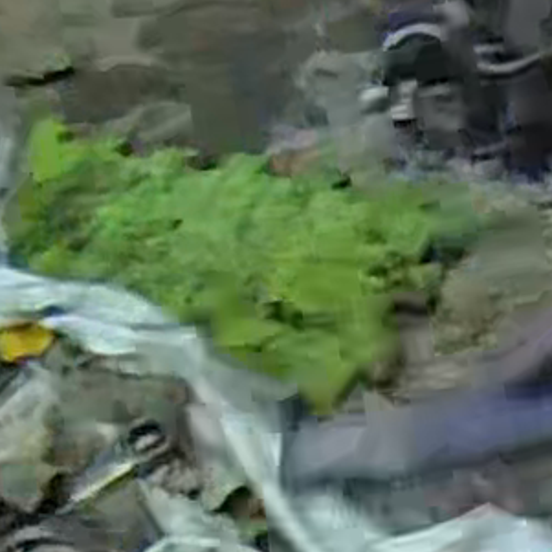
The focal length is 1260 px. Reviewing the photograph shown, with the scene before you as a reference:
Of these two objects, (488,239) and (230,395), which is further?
(488,239)

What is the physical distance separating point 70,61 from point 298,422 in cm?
43.6

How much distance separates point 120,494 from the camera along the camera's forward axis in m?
0.618

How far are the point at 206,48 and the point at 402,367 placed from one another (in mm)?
392

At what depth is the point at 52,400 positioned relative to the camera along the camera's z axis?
2.107ft

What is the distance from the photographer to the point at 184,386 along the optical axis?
0.670 m

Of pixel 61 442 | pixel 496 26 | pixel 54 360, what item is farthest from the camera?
pixel 496 26

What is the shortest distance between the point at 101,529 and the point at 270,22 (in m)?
0.535

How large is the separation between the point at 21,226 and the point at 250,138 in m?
0.180

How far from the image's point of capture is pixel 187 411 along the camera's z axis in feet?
2.165

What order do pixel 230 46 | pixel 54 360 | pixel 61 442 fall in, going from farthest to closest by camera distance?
1. pixel 230 46
2. pixel 54 360
3. pixel 61 442

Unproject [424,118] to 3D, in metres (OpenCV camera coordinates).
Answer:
(0.096, -0.102, 0.826)

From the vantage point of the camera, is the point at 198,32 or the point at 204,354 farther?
the point at 198,32

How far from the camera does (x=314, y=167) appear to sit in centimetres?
82.9

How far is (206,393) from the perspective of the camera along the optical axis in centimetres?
67.0

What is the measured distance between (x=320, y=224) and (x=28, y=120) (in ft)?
0.829

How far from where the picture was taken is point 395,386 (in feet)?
2.290

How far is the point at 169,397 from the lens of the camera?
0.664 meters

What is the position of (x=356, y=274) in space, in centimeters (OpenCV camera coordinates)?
(4.7, -0.1, 73.5)

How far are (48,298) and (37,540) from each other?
0.575ft

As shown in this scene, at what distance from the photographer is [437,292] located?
739 millimetres

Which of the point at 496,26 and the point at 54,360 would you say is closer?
the point at 54,360

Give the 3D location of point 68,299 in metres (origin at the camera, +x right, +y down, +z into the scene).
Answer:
(-0.120, 0.014, 0.725)
